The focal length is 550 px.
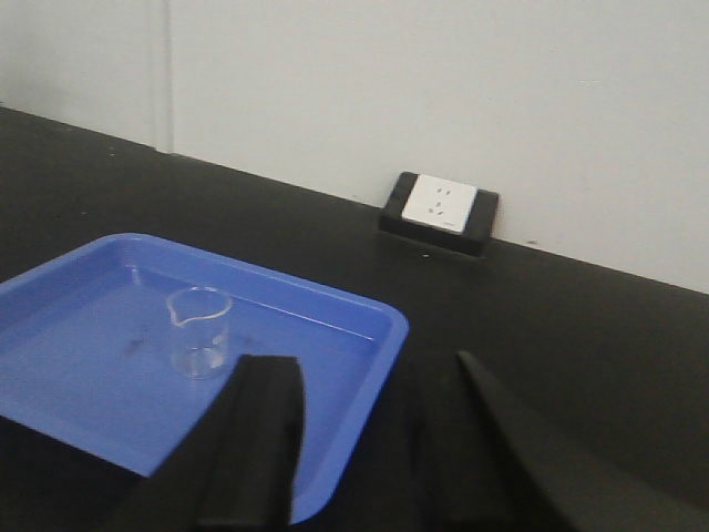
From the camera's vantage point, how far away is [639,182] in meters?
0.701

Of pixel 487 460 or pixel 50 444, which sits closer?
pixel 487 460

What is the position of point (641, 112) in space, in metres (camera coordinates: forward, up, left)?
(0.673, 0.168, -0.348)

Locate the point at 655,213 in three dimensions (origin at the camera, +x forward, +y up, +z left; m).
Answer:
(0.706, 0.047, -0.382)

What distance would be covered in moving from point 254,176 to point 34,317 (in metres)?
0.471

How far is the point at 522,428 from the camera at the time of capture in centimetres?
8.6

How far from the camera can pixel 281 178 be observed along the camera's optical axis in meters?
0.898

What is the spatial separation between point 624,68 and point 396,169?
0.319m

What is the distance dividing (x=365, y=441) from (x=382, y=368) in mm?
57

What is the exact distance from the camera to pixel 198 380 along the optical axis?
42.9cm

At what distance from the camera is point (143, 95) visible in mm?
943

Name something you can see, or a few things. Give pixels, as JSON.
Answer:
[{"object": "beaker", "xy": [201, 330]}]

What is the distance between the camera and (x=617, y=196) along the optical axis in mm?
716

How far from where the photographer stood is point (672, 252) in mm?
714

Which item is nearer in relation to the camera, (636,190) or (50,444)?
(50,444)

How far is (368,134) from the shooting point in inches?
32.06

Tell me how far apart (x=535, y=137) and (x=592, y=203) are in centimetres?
11.4
